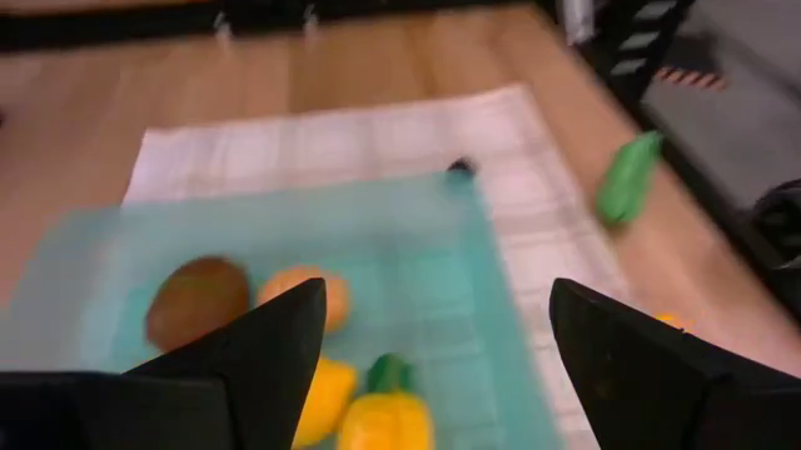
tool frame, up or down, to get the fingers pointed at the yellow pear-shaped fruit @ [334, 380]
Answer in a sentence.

To aim directly at the yellow pear-shaped fruit @ [334, 380], the end effector must shift, in its own frame, down.

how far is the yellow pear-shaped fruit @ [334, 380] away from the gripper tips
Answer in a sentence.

The yellow pear-shaped fruit @ [334, 380] is located 121mm from the end effector's fingertips.

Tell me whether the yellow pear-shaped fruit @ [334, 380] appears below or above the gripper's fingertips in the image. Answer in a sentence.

The yellow pear-shaped fruit @ [334, 380] appears below the gripper's fingertips in the image.

